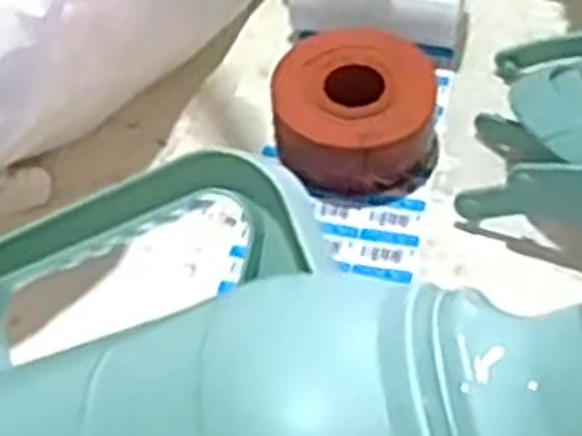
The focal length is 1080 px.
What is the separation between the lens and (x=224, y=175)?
37.3 cm

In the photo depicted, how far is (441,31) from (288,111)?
125mm

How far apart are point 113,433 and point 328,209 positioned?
0.34 m

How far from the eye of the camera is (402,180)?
649mm

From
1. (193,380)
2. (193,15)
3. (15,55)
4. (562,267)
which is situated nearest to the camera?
(193,380)

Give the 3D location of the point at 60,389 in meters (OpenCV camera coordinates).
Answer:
(-0.074, 0.056, 0.351)

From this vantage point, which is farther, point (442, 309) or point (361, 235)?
point (361, 235)

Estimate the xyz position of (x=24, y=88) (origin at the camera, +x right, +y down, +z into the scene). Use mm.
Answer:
(-130, -63, 534)

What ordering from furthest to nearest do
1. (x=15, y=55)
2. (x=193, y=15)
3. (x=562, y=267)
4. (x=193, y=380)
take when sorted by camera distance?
1. (x=193, y=15)
2. (x=562, y=267)
3. (x=15, y=55)
4. (x=193, y=380)

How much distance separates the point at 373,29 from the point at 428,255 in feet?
0.52

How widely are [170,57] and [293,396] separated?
40.8cm

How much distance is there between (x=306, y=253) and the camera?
0.36 meters

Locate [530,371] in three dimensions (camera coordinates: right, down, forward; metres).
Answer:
(0.069, 0.044, 0.307)

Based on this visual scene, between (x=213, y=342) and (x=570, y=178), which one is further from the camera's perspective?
(x=570, y=178)

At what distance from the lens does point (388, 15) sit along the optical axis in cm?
69.2

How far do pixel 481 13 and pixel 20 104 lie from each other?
1.125 ft

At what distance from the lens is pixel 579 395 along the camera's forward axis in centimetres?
30.3

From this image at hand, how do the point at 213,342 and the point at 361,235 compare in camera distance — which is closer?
the point at 213,342

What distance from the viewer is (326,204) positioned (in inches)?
25.43

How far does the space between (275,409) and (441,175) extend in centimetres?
36.0

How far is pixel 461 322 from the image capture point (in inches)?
12.62

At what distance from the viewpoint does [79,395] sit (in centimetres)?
34.1

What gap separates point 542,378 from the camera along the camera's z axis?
1.003ft
